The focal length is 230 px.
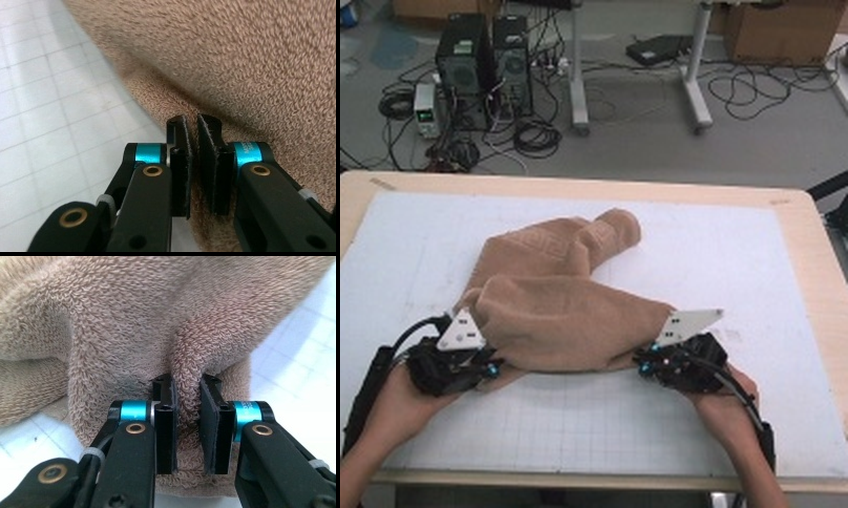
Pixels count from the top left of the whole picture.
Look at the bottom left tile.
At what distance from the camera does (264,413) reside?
0.08 metres

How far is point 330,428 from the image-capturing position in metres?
0.12

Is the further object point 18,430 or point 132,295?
point 18,430

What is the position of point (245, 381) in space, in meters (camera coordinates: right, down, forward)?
(0.037, 0.000, 0.110)

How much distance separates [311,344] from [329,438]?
0.06 m

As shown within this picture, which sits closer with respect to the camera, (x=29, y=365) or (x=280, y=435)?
(x=280, y=435)

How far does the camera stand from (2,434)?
12.5 cm

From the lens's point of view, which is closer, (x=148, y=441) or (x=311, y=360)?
(x=148, y=441)

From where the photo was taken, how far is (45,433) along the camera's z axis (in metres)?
0.12

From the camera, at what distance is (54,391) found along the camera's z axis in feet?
0.36

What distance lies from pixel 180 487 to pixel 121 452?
40 millimetres

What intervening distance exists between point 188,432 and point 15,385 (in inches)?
3.17

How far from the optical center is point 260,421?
7.5 cm

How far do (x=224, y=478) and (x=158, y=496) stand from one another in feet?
0.09

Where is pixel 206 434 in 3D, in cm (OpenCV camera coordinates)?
(1.4, 2.0, 8.7)

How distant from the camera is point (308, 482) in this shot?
0.05 metres

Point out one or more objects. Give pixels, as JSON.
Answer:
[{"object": "towel", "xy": [98, 323]}]

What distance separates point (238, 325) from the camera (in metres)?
0.09
